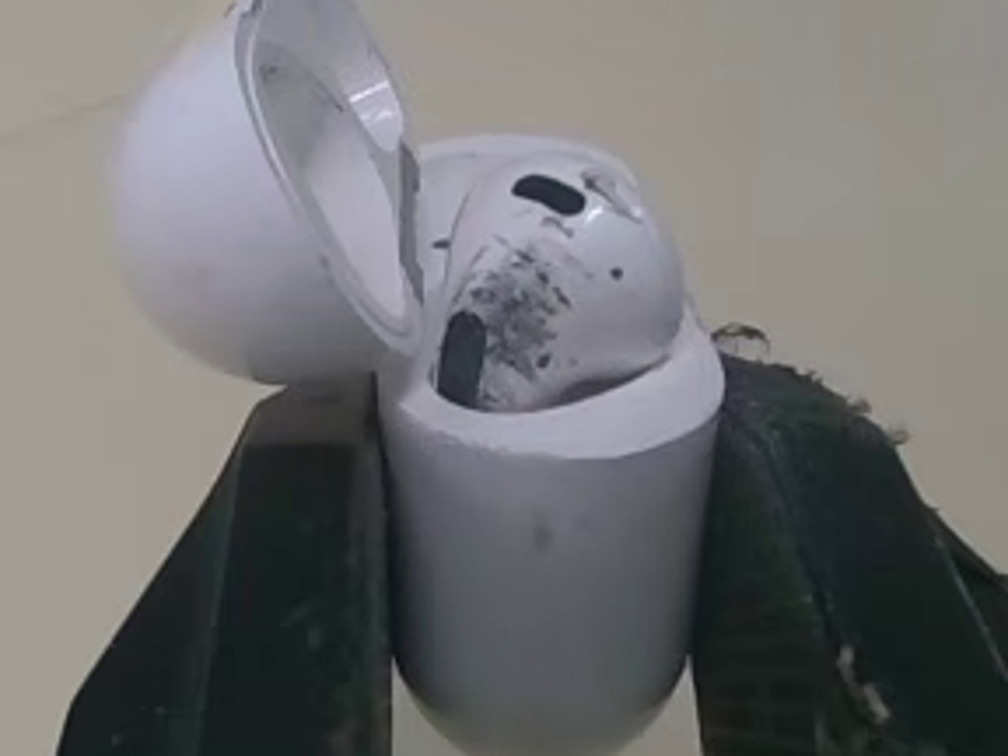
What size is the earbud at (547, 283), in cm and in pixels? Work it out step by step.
True span: about 1.3 cm
Endpoints: (446, 283), (680, 283)
Span in the image = 680 - 446 = 234 px
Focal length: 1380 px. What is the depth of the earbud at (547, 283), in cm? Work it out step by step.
Depth = focal length * true span / span in the image = 1380 * 1.3 / 234 = 7.7 cm
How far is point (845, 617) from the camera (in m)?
0.065
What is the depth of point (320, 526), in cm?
6.9
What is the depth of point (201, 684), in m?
0.064
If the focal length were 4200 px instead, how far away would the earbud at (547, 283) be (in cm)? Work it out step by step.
Depth = focal length * true span / span in the image = 4200 * 1.3 / 234 = 23.3 cm
